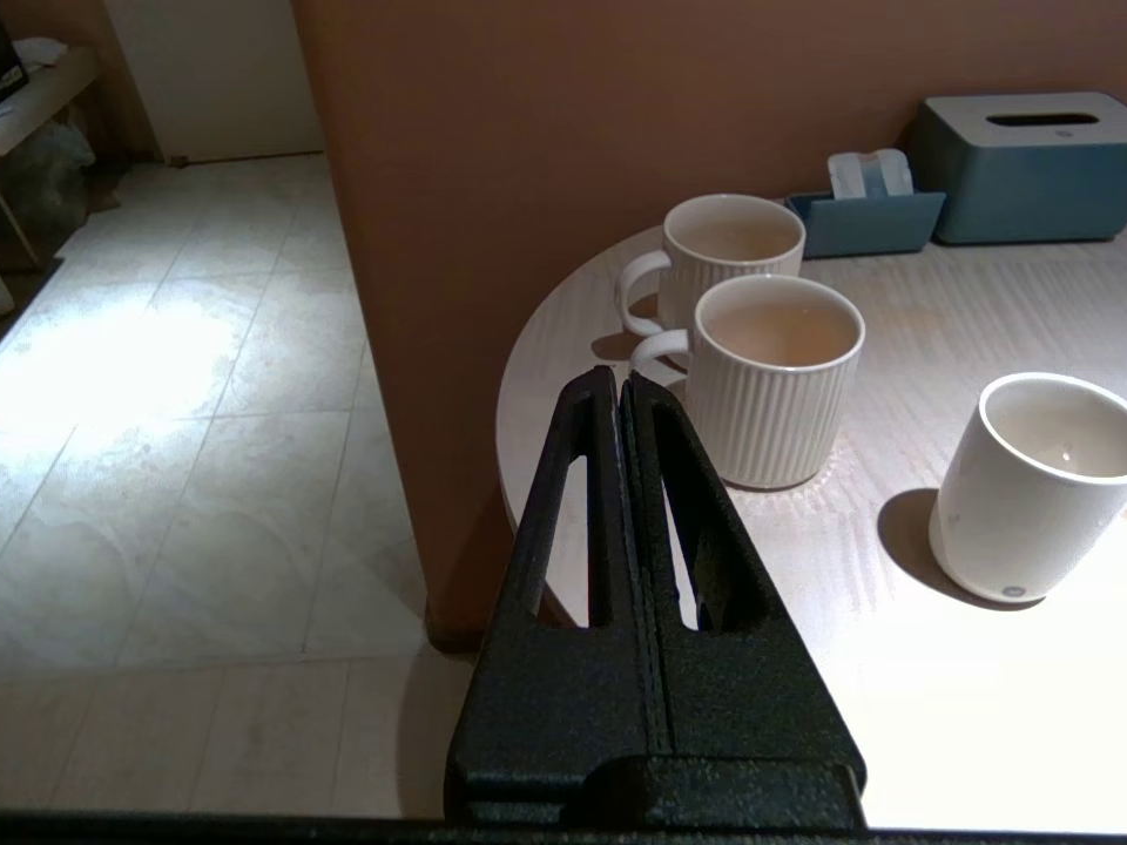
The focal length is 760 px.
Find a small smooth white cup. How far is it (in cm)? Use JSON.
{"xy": [1041, 486], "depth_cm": 32.9}
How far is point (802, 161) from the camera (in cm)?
71.1
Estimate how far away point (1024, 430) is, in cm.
38.0
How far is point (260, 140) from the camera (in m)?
2.460
